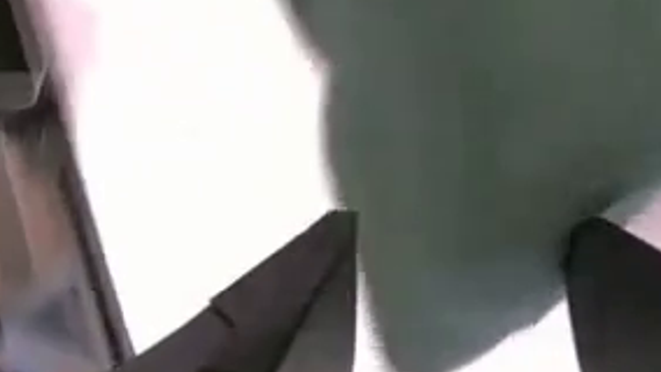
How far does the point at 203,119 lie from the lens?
223 millimetres

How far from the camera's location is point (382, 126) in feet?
0.435

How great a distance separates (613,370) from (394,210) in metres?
0.045

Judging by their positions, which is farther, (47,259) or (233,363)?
(47,259)

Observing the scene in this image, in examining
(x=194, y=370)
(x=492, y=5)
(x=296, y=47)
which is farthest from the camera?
(x=296, y=47)

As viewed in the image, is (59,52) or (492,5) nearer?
(492,5)

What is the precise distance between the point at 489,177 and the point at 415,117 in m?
0.017

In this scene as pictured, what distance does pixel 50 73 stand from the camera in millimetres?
248

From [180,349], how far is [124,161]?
178 millimetres

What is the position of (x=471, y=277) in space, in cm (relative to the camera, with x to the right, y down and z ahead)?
(2.3, 1.4, 12.0)

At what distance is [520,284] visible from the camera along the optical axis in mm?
116

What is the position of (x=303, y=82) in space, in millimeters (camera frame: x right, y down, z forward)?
(-7, -29, 207)

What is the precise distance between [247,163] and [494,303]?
113 mm

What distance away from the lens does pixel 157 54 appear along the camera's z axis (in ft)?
0.755

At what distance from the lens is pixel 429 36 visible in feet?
0.442

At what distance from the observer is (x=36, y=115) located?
9.61 inches

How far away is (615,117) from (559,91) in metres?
0.010

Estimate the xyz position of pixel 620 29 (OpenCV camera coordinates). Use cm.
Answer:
(4.8, -2.6, 12.0)

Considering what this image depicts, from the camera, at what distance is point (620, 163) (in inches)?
4.51

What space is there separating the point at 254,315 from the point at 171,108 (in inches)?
6.45

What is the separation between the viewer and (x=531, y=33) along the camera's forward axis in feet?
0.415

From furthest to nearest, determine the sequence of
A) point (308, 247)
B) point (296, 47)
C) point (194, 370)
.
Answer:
point (296, 47)
point (308, 247)
point (194, 370)

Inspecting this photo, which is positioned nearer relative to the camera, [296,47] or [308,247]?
[308,247]
